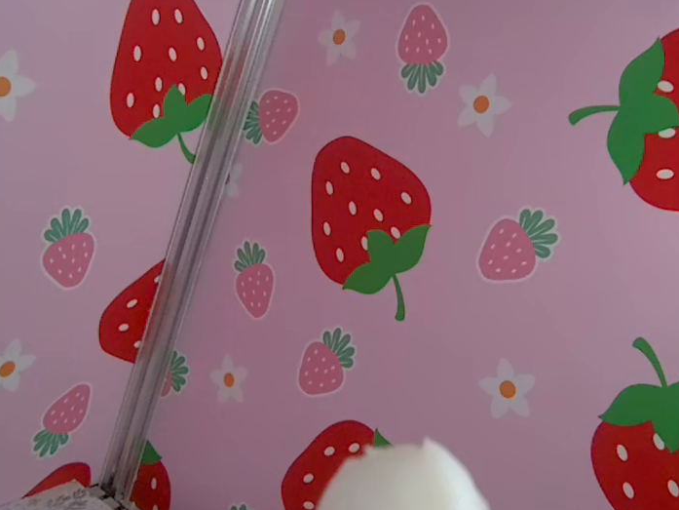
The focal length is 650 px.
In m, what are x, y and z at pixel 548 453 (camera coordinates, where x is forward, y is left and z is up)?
(0.684, -0.229, -0.201)

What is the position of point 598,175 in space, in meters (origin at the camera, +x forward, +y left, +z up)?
(0.653, -0.274, 0.078)

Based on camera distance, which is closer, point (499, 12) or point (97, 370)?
point (499, 12)

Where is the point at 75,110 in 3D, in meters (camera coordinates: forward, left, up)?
(0.757, 0.282, 0.148)

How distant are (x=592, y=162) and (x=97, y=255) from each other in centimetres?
59.5

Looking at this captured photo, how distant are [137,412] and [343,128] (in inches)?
18.89

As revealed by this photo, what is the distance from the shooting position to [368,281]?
2.610 ft

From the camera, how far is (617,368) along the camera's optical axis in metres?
0.645

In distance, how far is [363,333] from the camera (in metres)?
0.799

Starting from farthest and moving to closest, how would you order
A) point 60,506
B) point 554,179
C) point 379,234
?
1. point 60,506
2. point 379,234
3. point 554,179

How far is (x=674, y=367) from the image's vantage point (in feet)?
2.023

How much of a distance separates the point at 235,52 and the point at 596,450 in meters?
0.634

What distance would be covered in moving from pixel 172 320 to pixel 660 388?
0.634 meters

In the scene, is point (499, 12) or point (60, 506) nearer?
point (499, 12)

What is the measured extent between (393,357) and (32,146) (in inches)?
17.60

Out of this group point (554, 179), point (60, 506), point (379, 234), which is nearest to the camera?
point (554, 179)

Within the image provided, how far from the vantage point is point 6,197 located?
2.404 ft

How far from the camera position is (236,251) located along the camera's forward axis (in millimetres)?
897

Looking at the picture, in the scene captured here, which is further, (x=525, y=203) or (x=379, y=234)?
(x=379, y=234)

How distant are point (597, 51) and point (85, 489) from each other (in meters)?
0.844

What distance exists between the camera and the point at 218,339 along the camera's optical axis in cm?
91.3

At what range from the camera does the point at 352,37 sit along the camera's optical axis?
80.4 cm

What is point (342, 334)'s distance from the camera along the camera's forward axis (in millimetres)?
814
